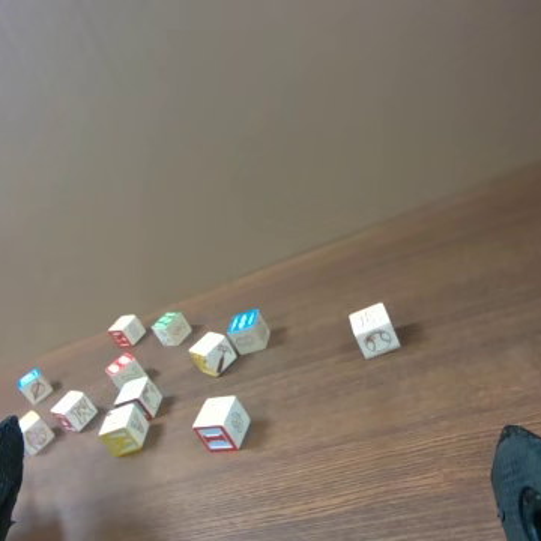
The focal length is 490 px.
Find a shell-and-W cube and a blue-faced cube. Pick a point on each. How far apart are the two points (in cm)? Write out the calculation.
Shell-and-W cube: at (211, 352), depth ~ 47.1 cm
Blue-faced cube: at (248, 331), depth ~ 47.4 cm
Difference across the image ~ 4.1 cm
Depth difference = 47.4 - 47.1 = 0.3 cm
Total distance = sqrt(difference across the image**2 + depth difference**2) = sqrt(4.1**2 + 0.3**2) = 4.1 cm
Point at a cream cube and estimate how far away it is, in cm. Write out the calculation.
Location: (221, 426)
Edges: (209, 450), (235, 398)
Apparent span = sqrt((235 - 209)**2 + (450 - 398)**2) = 58 px
Real span ~ 4.7 cm
Depth = focal length * real span / apparent span = 490 * 4.7 / 58 = 39.7 cm
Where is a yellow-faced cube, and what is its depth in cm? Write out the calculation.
Location: (123, 429)
Edges: (102, 441), (145, 419)
Apparent span = sqrt((145 - 102)**2 + (441 - 419)**2) = 48 px
Real span ~ 4.1 cm
Depth = focal length * real span / apparent span = 490 * 4.1 / 48 = 41.9 cm
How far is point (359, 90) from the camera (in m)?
0.548
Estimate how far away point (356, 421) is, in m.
0.345
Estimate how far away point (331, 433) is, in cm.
34.7
